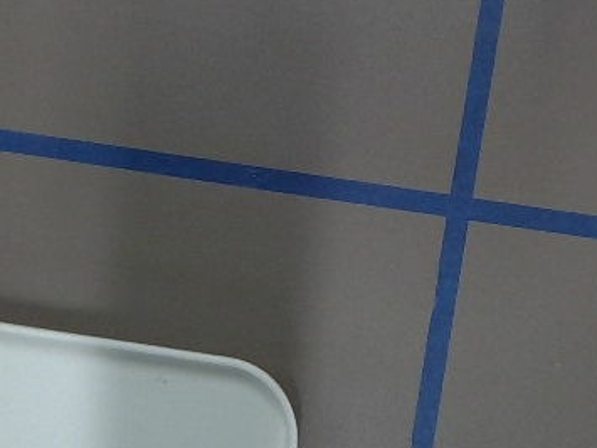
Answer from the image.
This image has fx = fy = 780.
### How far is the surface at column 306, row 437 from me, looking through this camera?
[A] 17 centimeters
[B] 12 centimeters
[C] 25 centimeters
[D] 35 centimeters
D

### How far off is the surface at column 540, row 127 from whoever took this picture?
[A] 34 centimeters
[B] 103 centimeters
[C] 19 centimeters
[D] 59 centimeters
A

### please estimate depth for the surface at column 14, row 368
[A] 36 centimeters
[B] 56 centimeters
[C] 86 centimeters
A

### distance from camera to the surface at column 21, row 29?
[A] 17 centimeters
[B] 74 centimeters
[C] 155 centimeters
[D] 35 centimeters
D

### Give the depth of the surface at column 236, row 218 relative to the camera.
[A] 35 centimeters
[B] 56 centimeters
A

